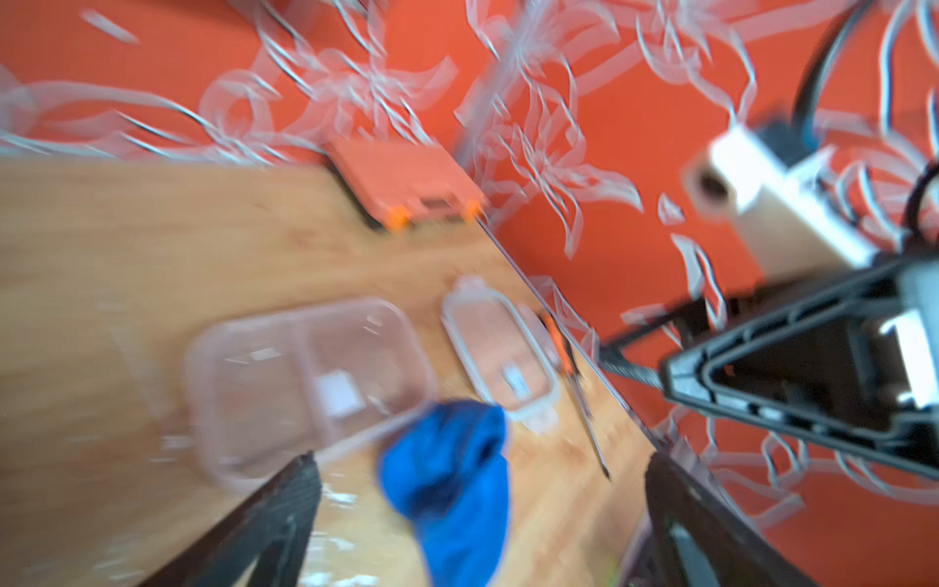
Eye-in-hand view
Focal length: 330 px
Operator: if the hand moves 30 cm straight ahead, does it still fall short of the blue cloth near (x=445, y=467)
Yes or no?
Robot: no
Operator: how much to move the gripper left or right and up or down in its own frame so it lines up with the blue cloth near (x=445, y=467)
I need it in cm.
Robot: left by 3.0, down by 21.9
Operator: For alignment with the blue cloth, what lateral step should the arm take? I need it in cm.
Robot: left by 3.0
